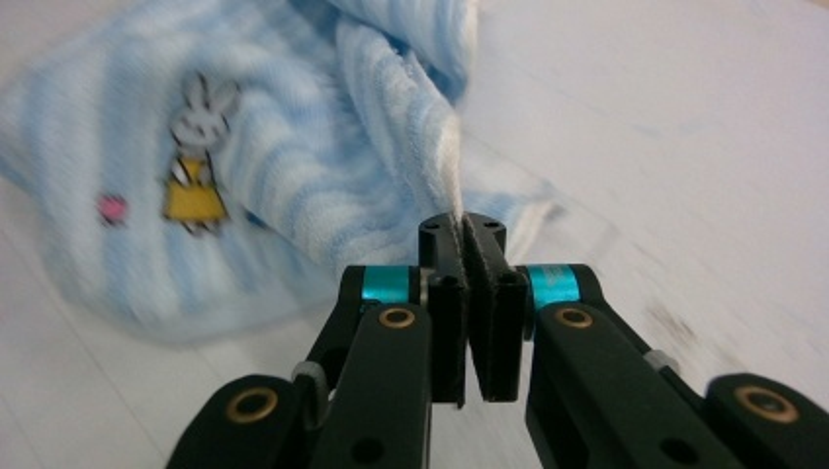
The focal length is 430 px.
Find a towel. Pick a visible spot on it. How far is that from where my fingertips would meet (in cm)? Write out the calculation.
Where the fingertips would meet: at (447, 258), depth ≈ 11.2 cm
Towel: at (231, 131), depth ≈ 17.3 cm
Ahead = object depth - fingertip depth = 17.3 - 11.2 = 6.1 cm
Right of the fingertips ≈ -8.3 cm
Down from the fingertips ≈ -4.8 cm
Total distance = sqrt(ahead^2 + right^2 + down^2) = sqrt(6.1^2 + (-8.3)^2 + (-4.8)^2) = 11.4 cm
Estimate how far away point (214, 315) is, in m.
0.142
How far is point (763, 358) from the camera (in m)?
0.146
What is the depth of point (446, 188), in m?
0.132
